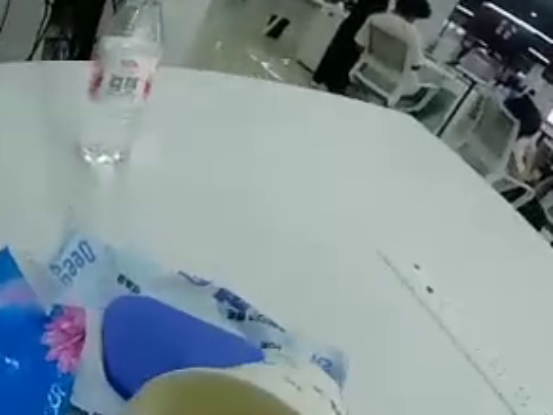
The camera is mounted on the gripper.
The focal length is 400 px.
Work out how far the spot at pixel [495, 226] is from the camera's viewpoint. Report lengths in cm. 65.9cm
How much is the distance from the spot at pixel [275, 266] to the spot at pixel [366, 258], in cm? 11.3cm
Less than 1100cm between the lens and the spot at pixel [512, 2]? Yes
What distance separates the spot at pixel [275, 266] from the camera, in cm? 33.3cm
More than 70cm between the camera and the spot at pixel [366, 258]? No
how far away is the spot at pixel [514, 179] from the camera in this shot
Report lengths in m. 2.037m
